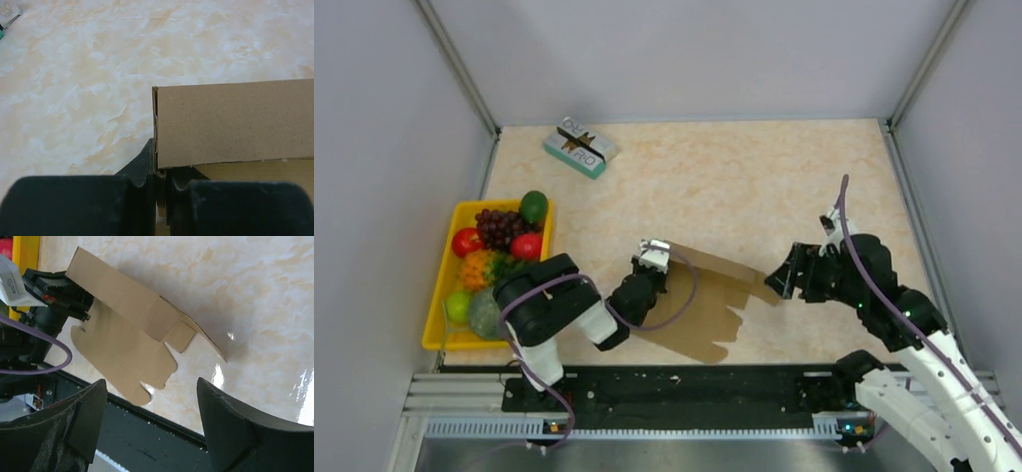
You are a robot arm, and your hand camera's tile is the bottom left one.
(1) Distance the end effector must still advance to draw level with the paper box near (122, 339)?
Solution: 19.0 cm
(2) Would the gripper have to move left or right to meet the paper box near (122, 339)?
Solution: left
